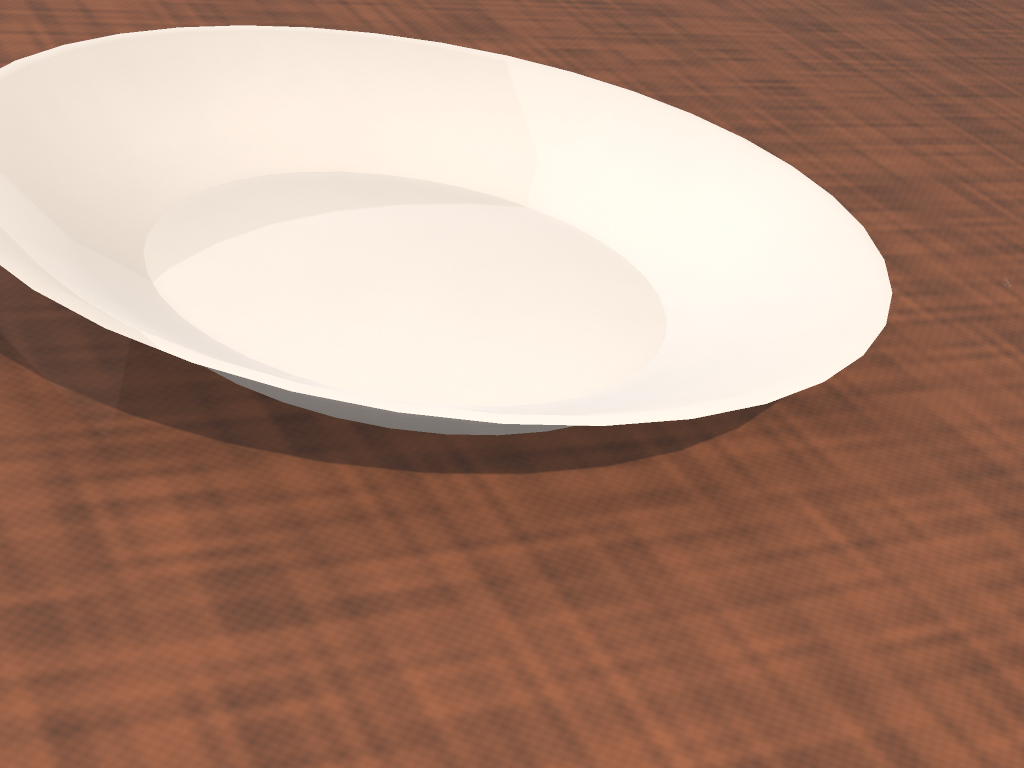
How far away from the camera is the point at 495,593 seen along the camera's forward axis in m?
0.27

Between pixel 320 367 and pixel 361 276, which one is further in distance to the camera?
pixel 361 276

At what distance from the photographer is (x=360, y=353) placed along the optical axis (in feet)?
1.06

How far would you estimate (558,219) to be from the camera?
0.40 metres

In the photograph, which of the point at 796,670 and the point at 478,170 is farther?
the point at 478,170

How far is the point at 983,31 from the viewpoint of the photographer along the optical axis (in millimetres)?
622

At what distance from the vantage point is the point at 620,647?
26.6 cm

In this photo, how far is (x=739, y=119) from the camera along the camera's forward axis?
49.1 centimetres

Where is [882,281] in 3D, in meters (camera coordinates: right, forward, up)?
(0.070, 0.345, 0.019)

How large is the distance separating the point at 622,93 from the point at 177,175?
4.20 inches

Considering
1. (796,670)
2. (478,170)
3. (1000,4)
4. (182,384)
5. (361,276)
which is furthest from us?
(1000,4)

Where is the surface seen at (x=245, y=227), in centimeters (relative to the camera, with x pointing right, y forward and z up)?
(-5.3, 36.3, 3.1)

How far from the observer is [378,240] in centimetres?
36.9

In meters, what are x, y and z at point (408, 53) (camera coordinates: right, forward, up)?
(-0.024, 0.423, 0.077)

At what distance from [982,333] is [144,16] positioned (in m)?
0.23

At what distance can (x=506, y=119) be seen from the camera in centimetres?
41.6

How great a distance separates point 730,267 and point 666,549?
9.6cm

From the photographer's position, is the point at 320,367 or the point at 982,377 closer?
the point at 320,367

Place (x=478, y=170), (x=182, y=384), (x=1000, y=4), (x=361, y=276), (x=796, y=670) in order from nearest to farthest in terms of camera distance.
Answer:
(x=796, y=670) → (x=182, y=384) → (x=361, y=276) → (x=478, y=170) → (x=1000, y=4)

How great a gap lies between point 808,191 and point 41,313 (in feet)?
0.53

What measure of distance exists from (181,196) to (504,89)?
0.09 m

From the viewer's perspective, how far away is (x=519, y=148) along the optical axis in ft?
1.35

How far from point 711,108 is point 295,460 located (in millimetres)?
236
